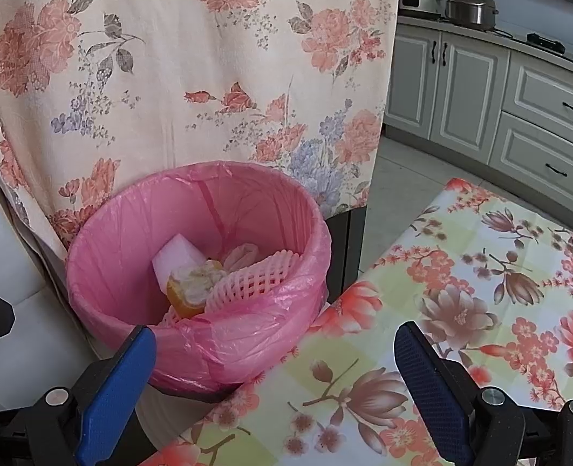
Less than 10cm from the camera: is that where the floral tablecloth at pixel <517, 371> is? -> no
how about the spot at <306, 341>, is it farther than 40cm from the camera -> no
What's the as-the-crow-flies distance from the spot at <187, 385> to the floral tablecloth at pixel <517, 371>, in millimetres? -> The distance is about 287mm.
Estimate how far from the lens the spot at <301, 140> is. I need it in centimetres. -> Roughly 53.5cm.
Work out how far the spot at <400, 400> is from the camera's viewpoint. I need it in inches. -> 8.9in from the camera.
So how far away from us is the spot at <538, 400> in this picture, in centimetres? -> Roughly 19.9cm from the viewpoint.
